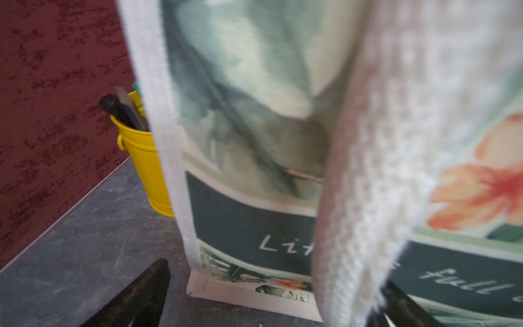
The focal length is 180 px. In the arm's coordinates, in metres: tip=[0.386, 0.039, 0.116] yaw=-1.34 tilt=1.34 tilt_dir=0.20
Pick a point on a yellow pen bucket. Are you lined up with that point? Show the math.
Yellow pen bucket: at (135, 142)
Spot straight below the gripper: (242, 319)
Offset right in the image ≈ -0.108 m
Offset up in the image ≈ 0.092 m
Image right, in the arm's axes = (cos(yaw), sin(yaw)) = (cos(-1.34), sin(-1.34)) = (0.229, -0.973)
Image up, in the arm's axes = (-sin(yaw), cos(yaw)) = (0.973, 0.229)
Move = offset right × image right + offset up × image up = -0.108 × (0.229, -0.973) + 0.092 × (0.973, 0.229) = (0.065, 0.126) m
Goal = tip + move = (0.386, 0.039) + (0.065, 0.126) = (0.451, 0.165) m
Distance to move = √(0.065² + 0.126²) = 0.142 m
Lined up (within 0.02 m)? 0.142 ≥ 0.02, so no
